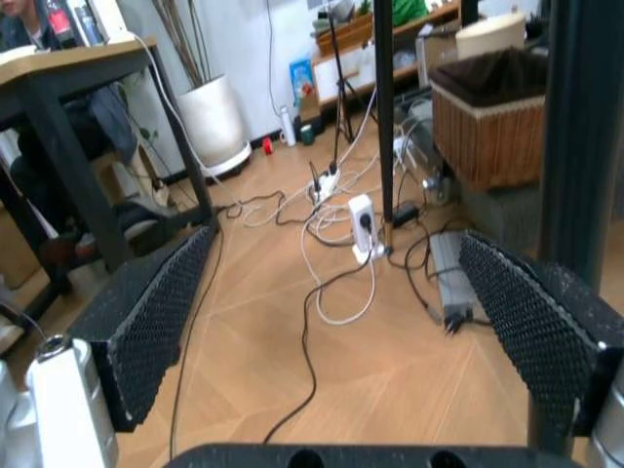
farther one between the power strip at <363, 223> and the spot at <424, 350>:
the power strip at <363, 223>
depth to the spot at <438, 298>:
89.2 cm
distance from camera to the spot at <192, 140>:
218.8 cm
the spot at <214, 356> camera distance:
101.6 cm
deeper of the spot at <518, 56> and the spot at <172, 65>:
the spot at <172, 65>
